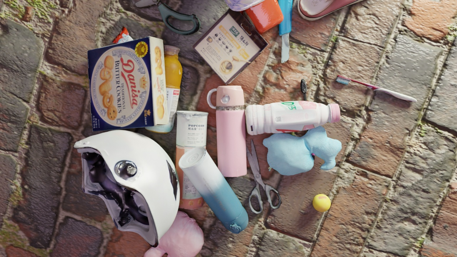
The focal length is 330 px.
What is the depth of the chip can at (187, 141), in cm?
73.6
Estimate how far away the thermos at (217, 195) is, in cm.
70.6
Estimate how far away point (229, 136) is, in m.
0.70
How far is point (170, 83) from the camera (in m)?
0.69
